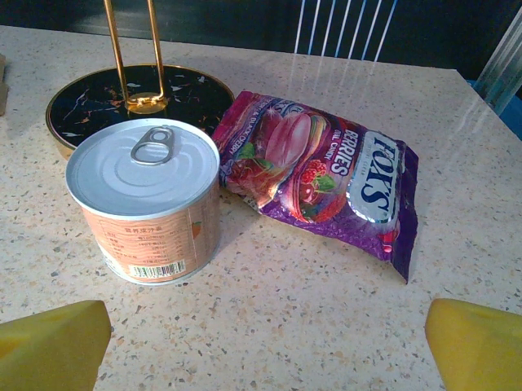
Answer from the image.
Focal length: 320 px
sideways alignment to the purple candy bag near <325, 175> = 1.5 in to the right.
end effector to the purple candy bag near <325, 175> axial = 5.0 in.
